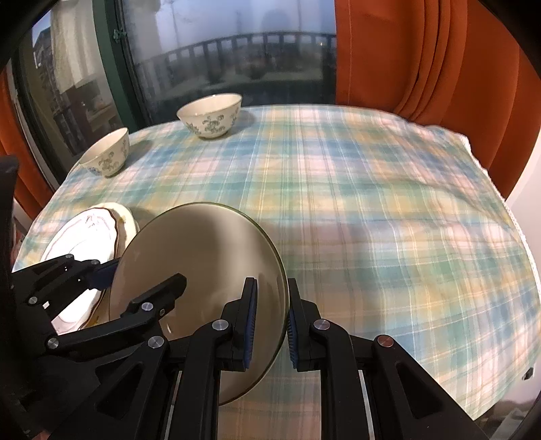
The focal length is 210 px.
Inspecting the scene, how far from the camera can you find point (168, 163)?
327mm

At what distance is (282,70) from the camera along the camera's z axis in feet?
1.62

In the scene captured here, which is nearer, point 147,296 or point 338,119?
point 147,296

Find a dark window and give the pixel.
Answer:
[220, 51]

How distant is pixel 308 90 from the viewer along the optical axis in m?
0.54

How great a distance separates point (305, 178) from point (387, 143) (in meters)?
0.21

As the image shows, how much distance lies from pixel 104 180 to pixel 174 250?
1.169ft

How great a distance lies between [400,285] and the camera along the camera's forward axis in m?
0.17

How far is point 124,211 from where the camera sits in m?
0.20

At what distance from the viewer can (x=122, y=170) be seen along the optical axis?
33.9cm

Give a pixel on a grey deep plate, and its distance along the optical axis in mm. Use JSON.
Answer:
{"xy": [203, 244], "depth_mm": 145}

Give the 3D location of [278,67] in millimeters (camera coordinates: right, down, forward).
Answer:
(29, -496, 486)

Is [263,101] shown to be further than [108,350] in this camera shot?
Yes

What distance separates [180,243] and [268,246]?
7.1cm

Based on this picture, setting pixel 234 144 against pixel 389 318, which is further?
pixel 234 144

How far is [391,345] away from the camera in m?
0.06

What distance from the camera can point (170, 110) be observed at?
23.69 inches

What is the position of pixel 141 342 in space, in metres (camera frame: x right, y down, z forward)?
(-0.064, 0.056, 0.080)

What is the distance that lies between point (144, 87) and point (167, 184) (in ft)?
1.89
